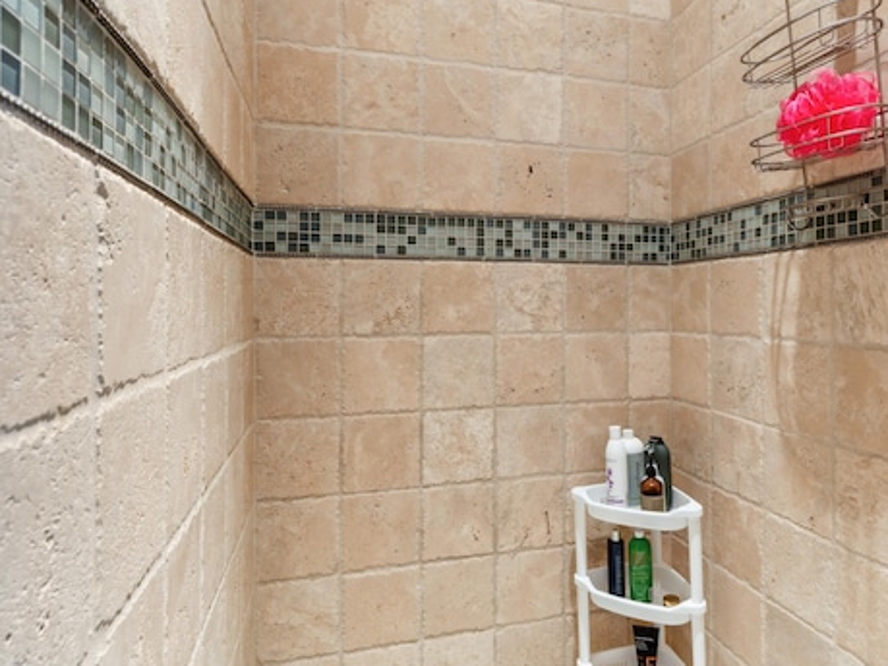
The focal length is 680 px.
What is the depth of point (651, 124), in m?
1.723
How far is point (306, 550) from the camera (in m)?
1.467
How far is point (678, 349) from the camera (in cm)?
170.8
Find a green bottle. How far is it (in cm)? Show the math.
Position in the image: (639, 568)
Opposite edges: (639, 529), (641, 601)
Span in pixels = sqrt((641 - 639)^2 + (601 - 529)^2) = 72 px
True span: about 16.2 cm
Distance from the camera = focal length * true span / span in pixels = 680 * 16.2 / 72 = 153.0 cm
